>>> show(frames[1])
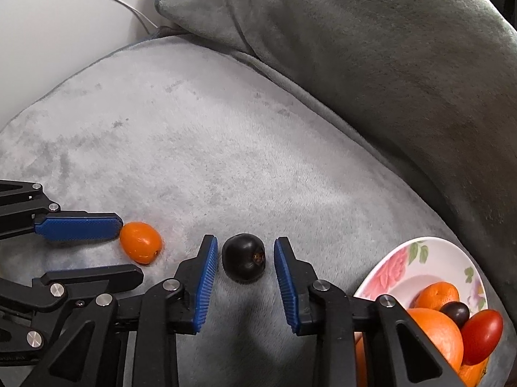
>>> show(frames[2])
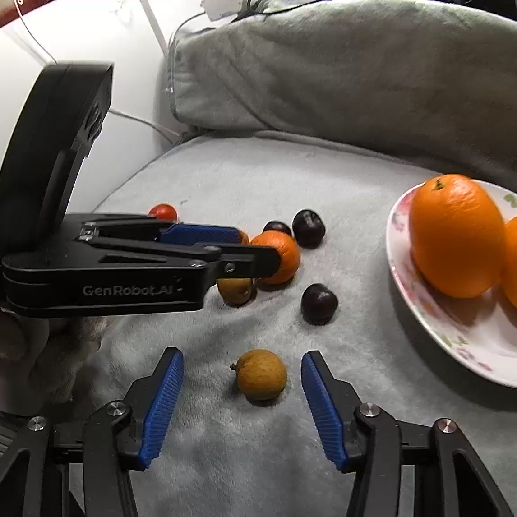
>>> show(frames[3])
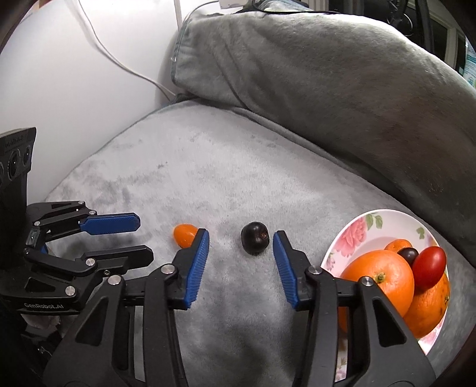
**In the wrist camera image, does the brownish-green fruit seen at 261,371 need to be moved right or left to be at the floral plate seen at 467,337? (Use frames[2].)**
right

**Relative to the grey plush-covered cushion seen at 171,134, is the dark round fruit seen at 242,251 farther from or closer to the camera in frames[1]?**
closer

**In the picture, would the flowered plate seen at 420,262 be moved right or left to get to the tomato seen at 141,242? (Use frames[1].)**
left

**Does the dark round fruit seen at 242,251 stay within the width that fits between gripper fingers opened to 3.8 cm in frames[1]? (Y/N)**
Y

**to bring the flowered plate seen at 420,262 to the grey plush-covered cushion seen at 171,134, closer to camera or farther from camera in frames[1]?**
farther

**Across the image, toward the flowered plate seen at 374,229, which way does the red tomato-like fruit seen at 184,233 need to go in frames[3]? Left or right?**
right

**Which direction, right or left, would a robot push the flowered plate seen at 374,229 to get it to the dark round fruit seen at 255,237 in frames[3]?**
left

